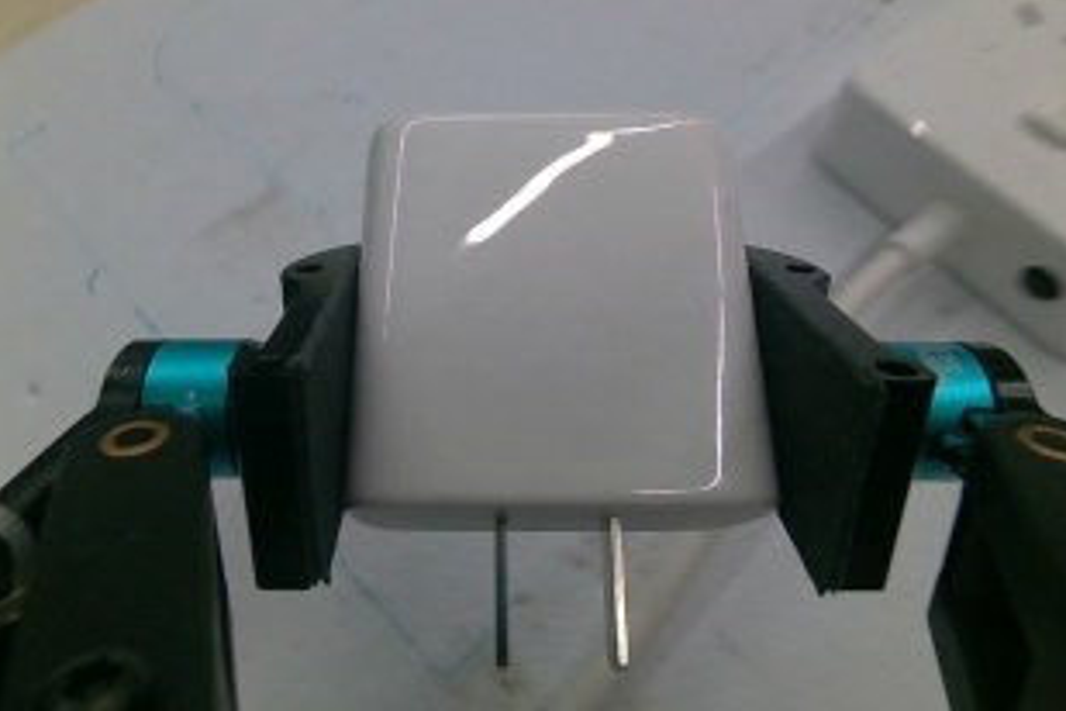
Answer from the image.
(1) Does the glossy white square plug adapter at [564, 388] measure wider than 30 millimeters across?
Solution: yes
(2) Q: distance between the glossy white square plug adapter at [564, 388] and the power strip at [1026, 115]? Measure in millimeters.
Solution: about 154 millimeters
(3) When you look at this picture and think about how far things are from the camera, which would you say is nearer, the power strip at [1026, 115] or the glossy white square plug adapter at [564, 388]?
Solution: the glossy white square plug adapter
